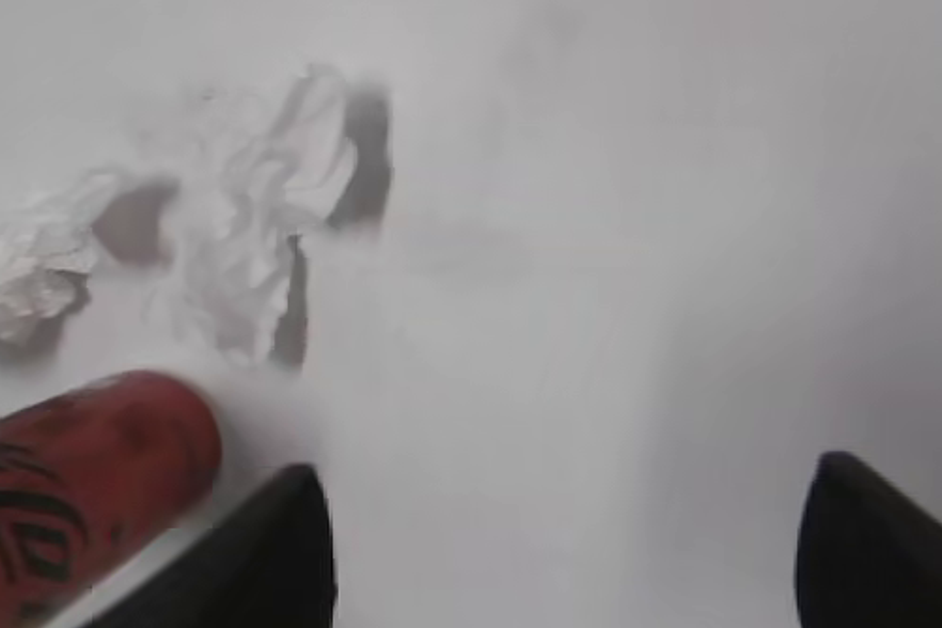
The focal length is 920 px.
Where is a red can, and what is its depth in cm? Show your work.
Position in the image: (87, 472)
Edges: (5, 418), (114, 564)
Size in the image = √((114 - 5)² + (564 - 418)²) = 182 px
Physical size ≈ 4.9 cm
Depth = focal length × physical size / size in the image = 920 × 4.9 / 182 = 24.8 cm
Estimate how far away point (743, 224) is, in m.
0.308
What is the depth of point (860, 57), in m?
0.299
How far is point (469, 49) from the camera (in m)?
0.303
